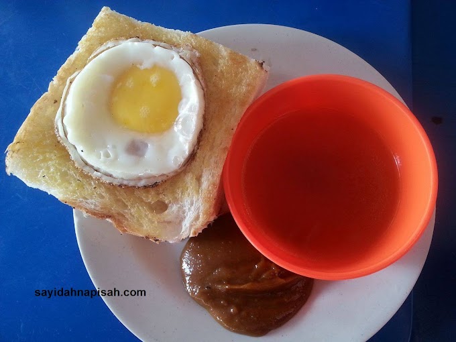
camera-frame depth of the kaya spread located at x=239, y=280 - 0.365m
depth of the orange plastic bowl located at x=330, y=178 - 0.377m
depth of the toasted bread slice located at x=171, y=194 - 0.357m
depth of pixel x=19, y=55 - 0.431m
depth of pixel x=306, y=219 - 0.370m
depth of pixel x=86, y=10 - 0.432m
